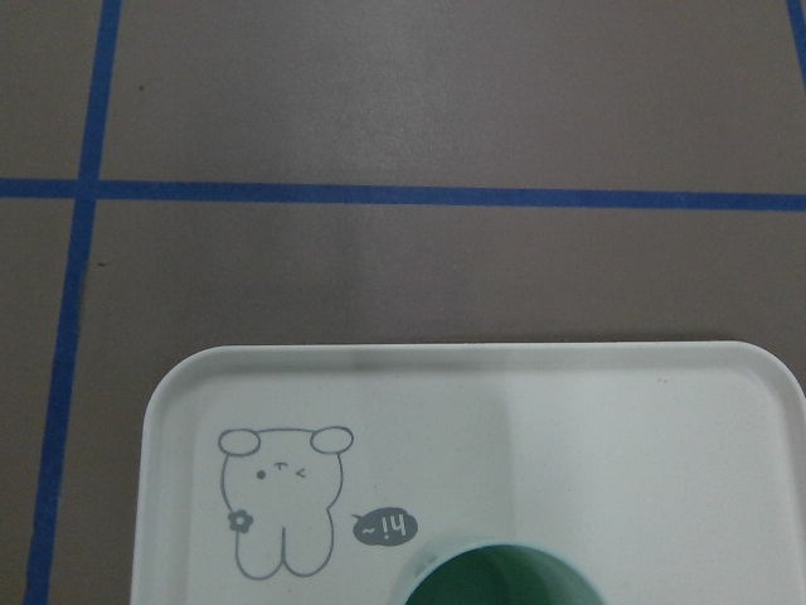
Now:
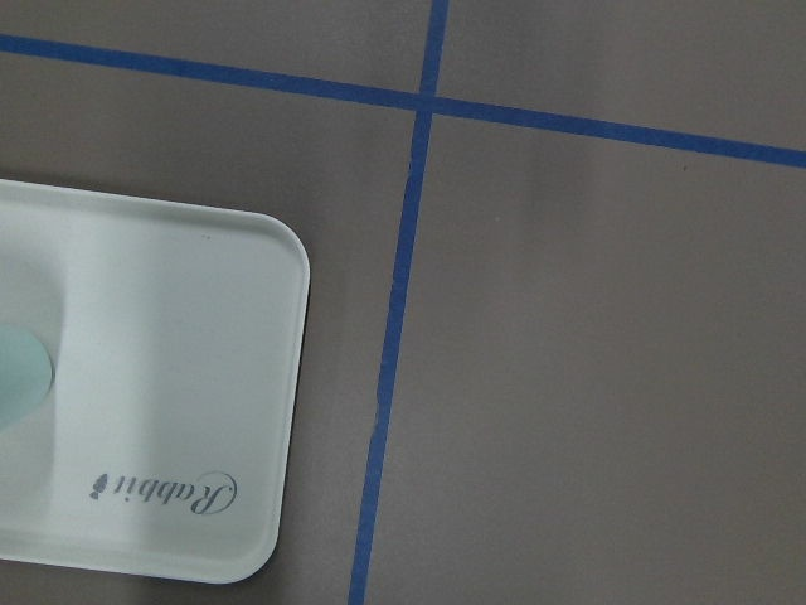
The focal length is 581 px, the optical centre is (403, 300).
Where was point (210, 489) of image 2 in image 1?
out of view
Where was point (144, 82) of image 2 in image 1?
[551, 218]
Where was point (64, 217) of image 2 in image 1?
[494, 382]
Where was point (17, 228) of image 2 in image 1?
[439, 405]
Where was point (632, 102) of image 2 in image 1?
out of view
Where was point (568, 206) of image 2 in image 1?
out of view
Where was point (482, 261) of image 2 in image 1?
out of view
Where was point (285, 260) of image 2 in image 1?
[755, 393]
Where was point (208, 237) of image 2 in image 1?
[664, 380]
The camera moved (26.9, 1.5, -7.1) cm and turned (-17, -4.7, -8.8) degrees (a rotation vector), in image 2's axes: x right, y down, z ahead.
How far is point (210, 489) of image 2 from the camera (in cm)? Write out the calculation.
Same point in image 1: out of view, so can't triangulate
Estimated depth ≈ 35.9 cm
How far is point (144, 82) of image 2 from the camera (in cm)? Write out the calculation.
Same point in image 1: (551, 218)
Lens distortion: small
Corrected for the turn = (551, 218) rotated by (17, 4.7, 8.8) degrees = (645, 56)
Shift in x = 645 - 144 = 501 px
Pixels from centre = 645 - 403 = 242 px
Depth = (focal length * move right - pixels from centre * move ahead) / shift = (581 * 26.9 - 242 * (-7.1)) / 501 = (15628.9 - (-1718.2)) / 501 = 17347.1 / 501 = 34.6 cm
